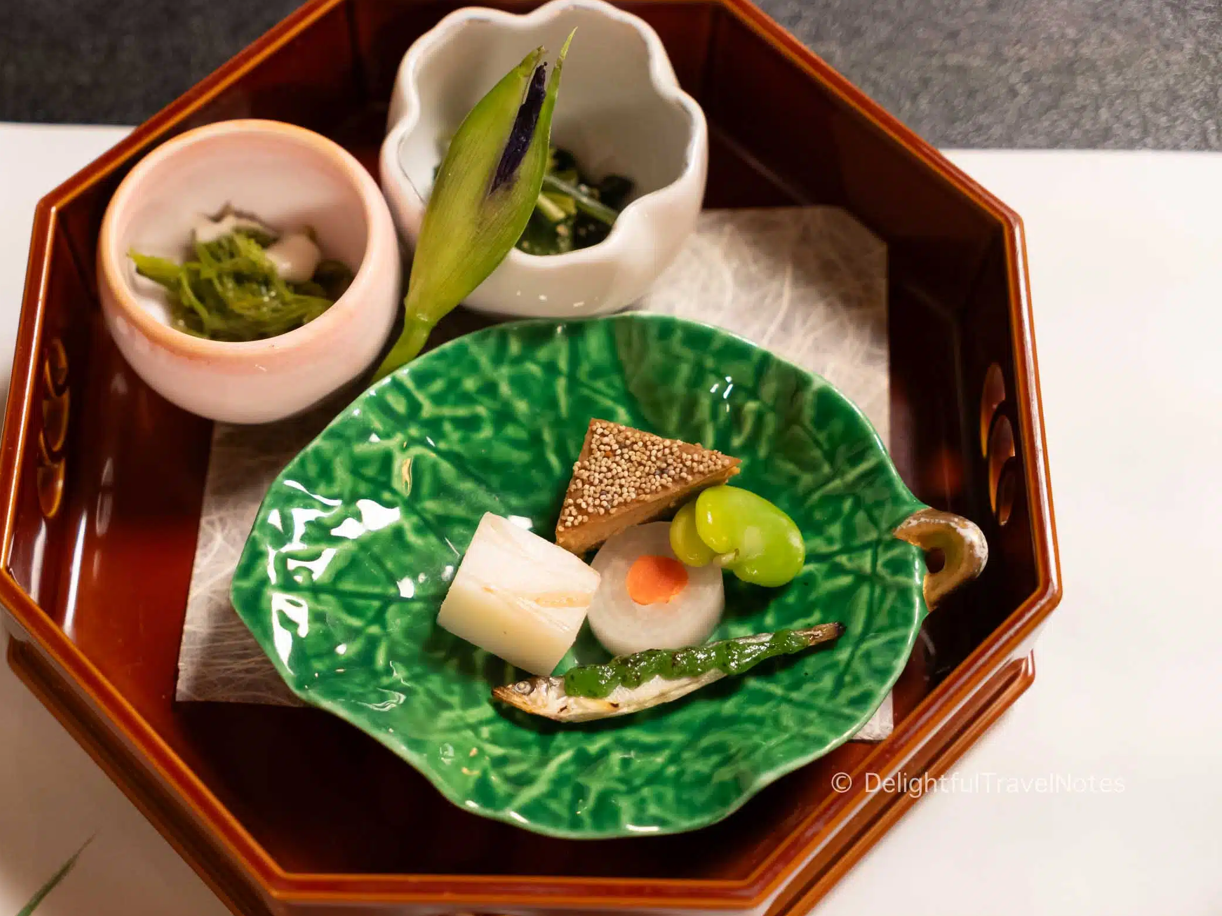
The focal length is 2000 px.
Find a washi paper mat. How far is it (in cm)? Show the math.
Position in the image: (712, 280)
Edge pixels: (193, 590), (887, 258)
Apparent span = √((887 - 193)² + (590 - 258)²) = 769 px
Actual span ≈ 18.2 cm
Distance from the camera = focal length × actual span / apparent span = 2000 × 18.2 / 769 = 47.3 cm
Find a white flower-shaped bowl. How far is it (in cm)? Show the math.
Position in the image: (586, 123)
Edge pixels: (428, 32), (679, 247)
Apparent span = √((679 - 428)² + (247 - 32)²) = 330 px
Actual span ≈ 7.6 cm
Distance from the camera = focal length × actual span / apparent span = 2000 × 7.6 / 330 = 46.1 cm
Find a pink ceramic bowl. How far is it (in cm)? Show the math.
Position in the image: (283, 203)
Edge pixels: (240, 121), (257, 420)
Apparent span = √((257 - 240)² + (420 - 121)²) = 299 px
Actual span ≈ 6.6 cm
Distance from the camera = focal length × actual span / apparent span = 2000 × 6.6 / 299 = 44.1 cm
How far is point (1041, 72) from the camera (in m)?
0.571
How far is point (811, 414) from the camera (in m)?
0.441
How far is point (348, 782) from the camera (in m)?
0.430
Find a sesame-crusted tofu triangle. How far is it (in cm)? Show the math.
Position in the image: (631, 482)
Edge pixels: (556, 520), (736, 458)
Apparent span = √((736 - 556)² + (520 - 458)²) = 190 px
Actual span ≈ 4.1 cm
Distance from the camera = focal length × actual span / apparent span = 2000 × 4.1 / 190 = 43.2 cm
